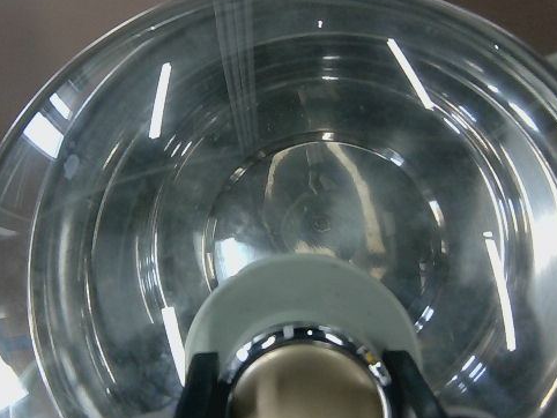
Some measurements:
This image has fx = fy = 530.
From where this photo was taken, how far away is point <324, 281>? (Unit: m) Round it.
0.16 m
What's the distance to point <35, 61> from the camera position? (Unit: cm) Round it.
34 cm
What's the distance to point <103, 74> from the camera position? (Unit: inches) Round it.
8 in
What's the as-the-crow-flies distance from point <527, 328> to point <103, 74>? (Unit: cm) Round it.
21 cm
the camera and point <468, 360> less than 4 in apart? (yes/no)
No
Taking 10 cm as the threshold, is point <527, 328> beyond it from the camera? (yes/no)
Yes
